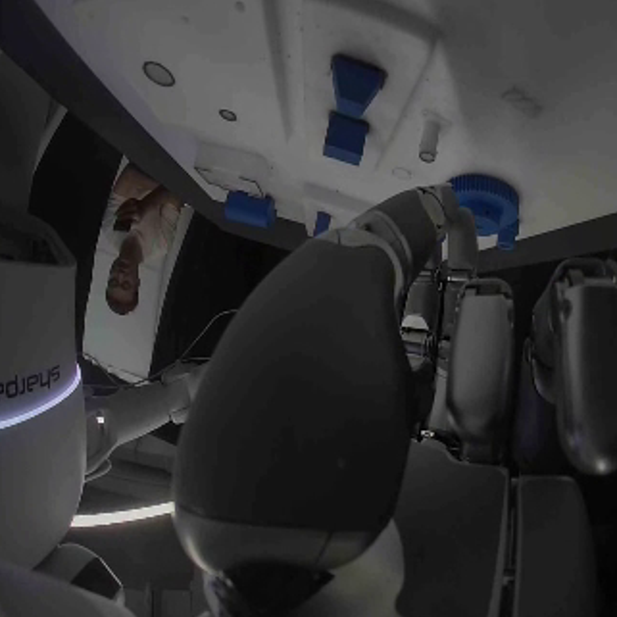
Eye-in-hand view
Depth to pixel column 471, row 112, please. Answer: ~3.8 inches.
Can you see whether pixel column 458, row 122 or pixel column 539, row 110 is farther from the camera? Answer: Pixel column 458, row 122.
How do pixel column 462, row 4 and pixel column 152, row 289 compare, which is closer to the camera? Answer: Pixel column 462, row 4.
